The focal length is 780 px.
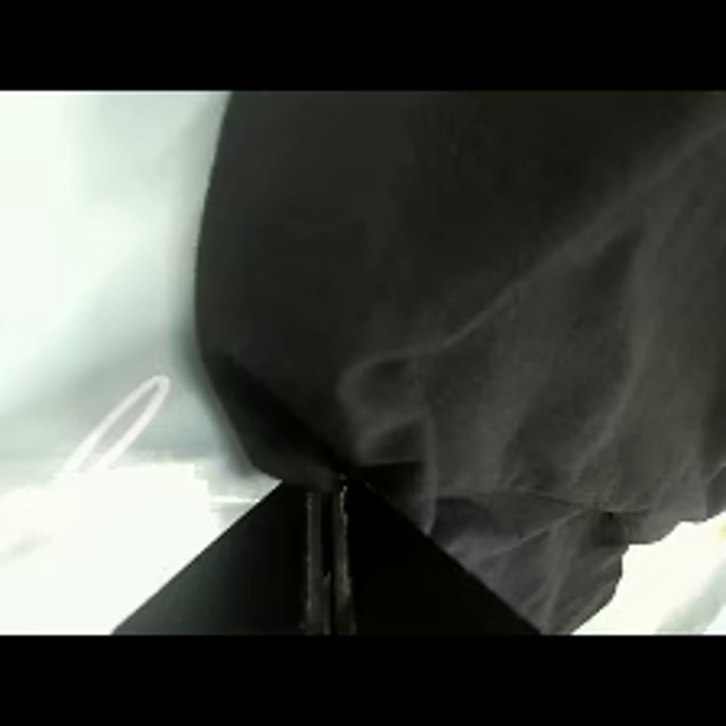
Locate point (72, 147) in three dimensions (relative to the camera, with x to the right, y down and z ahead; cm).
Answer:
(-3.8, -3.3, 11.1)

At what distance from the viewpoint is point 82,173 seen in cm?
11.4

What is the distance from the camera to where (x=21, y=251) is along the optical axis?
11.5 cm

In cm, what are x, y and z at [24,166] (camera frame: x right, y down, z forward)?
(-4.4, -2.9, 10.9)

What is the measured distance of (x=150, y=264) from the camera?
5.07 inches

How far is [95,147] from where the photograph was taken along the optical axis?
11.3 cm

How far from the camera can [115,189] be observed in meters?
0.118

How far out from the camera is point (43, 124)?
10.7cm

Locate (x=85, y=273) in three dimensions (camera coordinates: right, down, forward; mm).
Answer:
(-40, -16, 123)

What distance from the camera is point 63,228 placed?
0.383 feet

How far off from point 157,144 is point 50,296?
2.9cm

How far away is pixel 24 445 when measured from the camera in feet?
0.441

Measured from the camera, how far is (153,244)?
127mm
